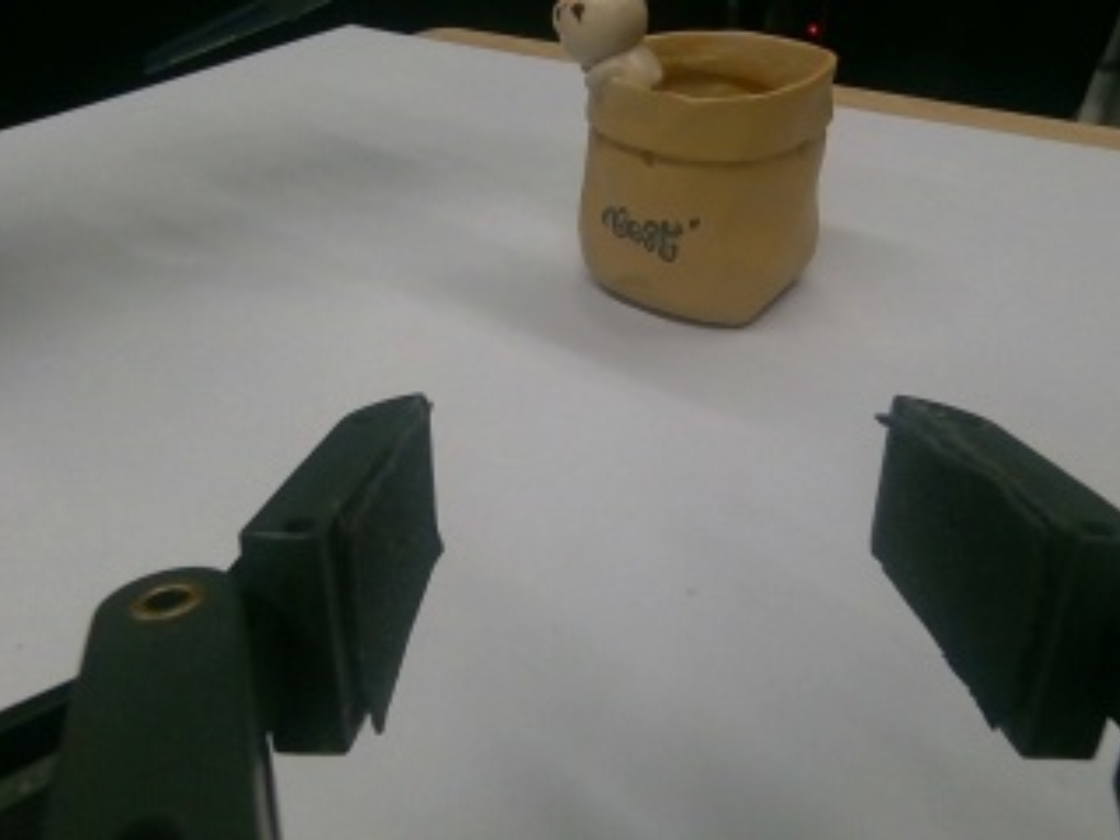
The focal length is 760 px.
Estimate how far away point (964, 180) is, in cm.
34.1
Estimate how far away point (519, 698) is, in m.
0.160
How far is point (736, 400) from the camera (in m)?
0.231
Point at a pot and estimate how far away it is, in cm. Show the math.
Location: (705, 173)
Edge pixels: (586, 169), (816, 185)
Size in the image = sqrt((816 - 586)^2 + (185 - 169)^2) = 231 px
Real size ≈ 7.5 cm
Distance = focal length * real size / size in the image = 760 * 7.5 / 231 = 24.7 cm
